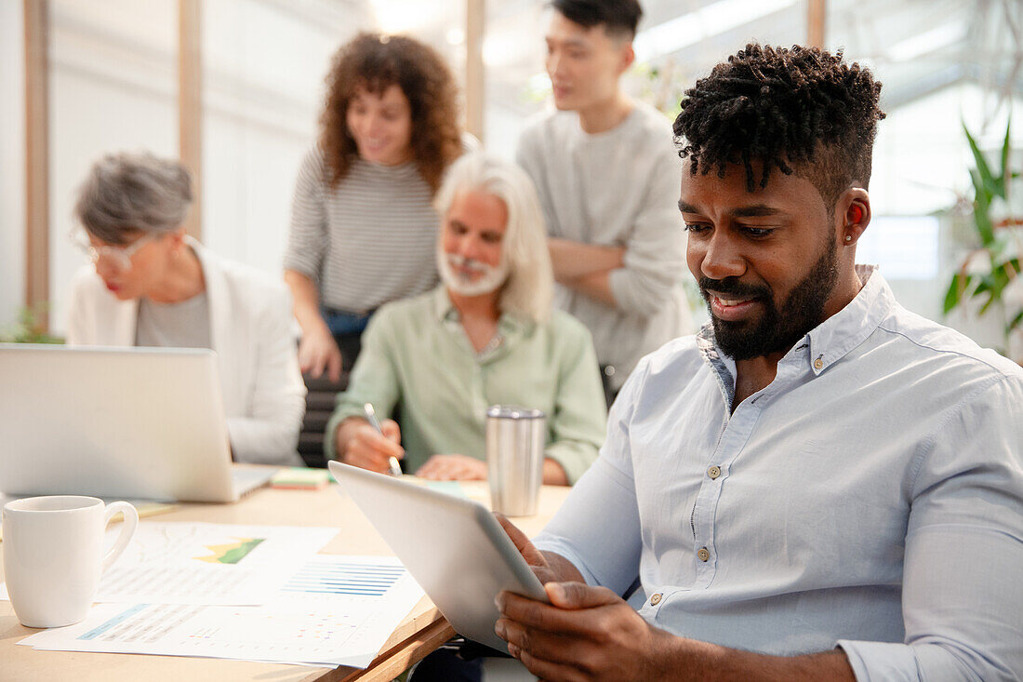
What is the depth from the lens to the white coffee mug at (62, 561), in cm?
99.2
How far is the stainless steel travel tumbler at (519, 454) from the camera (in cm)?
152.0
